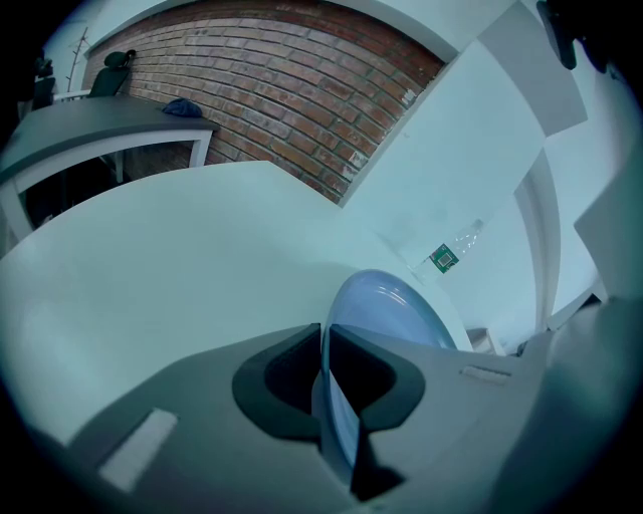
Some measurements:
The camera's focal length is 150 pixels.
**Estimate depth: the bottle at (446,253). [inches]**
12.6 in

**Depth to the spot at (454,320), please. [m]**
0.363 m

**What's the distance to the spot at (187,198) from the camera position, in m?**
0.135 m

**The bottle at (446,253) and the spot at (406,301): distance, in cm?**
22.0 cm

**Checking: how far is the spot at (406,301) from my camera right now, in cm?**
21.8 cm

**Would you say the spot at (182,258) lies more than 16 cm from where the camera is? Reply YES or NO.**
NO

